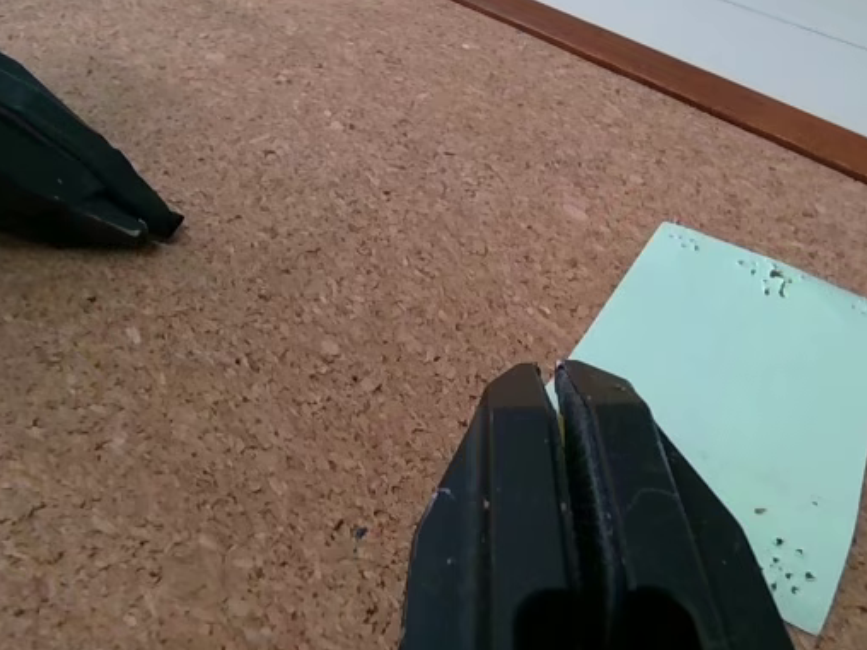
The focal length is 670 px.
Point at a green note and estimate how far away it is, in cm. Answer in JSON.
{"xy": [756, 362], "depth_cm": 12.3}
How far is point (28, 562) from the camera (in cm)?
9.2
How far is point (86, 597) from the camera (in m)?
0.090
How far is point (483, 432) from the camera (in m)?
0.080
